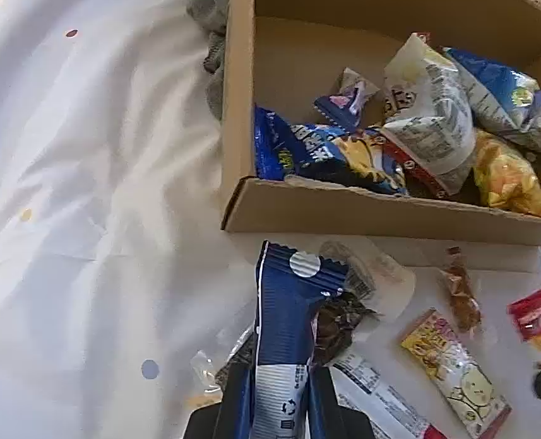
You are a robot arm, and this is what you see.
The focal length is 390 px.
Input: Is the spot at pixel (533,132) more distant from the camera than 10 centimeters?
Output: Yes
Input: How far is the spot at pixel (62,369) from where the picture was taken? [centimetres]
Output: 17.0
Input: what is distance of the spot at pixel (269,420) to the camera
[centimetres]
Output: 9.9
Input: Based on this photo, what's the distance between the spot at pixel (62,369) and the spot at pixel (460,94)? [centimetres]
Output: 27.3
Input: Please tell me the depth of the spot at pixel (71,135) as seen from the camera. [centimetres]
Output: 23.5
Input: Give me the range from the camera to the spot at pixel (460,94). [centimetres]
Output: 20.8
